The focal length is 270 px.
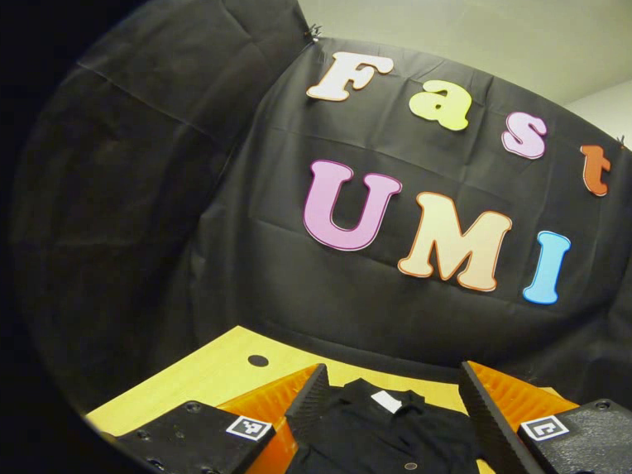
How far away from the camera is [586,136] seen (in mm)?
531

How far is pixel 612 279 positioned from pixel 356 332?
0.97m

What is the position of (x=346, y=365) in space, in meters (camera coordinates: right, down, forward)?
(0.060, 0.402, 0.648)

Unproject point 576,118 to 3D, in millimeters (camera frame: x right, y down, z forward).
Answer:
(987, -585, 549)

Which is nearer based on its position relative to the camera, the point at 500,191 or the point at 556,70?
the point at 500,191

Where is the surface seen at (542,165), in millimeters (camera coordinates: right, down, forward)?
(745, -298, 614)

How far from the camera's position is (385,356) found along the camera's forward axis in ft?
2.51

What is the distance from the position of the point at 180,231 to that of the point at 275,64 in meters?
0.81

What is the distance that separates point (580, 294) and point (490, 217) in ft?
1.55

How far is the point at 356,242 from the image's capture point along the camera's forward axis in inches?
31.98

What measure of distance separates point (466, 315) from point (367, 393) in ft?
1.40

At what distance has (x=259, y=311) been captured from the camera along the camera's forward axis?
36.26 inches

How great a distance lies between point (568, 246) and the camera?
558mm

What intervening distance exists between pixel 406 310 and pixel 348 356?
27.2 cm

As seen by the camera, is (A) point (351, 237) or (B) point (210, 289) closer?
(A) point (351, 237)

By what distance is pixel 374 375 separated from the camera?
61.5 cm

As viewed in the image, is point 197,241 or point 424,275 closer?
point 424,275

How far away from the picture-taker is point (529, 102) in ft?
2.08

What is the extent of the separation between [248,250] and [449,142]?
32.21 inches

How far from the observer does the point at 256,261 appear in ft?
3.05

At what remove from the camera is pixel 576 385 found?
38.9 centimetres
